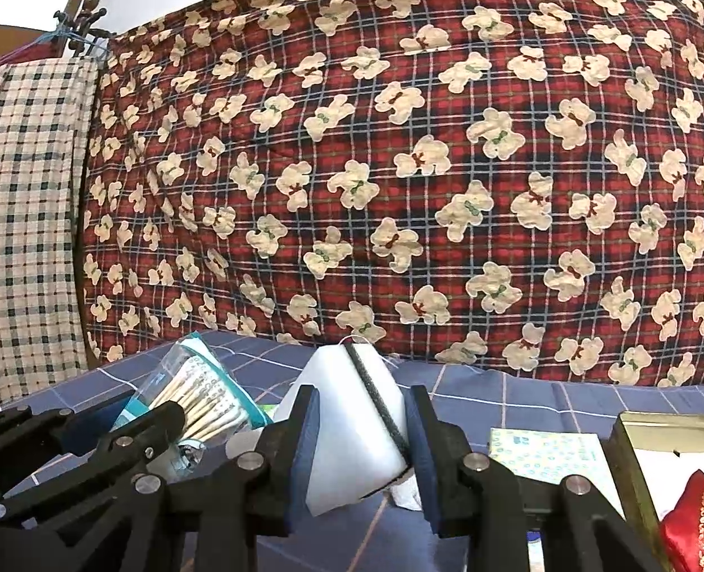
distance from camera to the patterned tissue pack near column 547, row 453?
18.4 cm
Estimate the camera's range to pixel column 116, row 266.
72.5 cm
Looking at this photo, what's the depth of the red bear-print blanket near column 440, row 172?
42.7 cm
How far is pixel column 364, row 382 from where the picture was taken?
11.6 cm
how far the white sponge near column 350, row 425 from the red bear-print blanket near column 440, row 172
39.3 cm
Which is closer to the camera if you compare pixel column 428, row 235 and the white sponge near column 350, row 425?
the white sponge near column 350, row 425
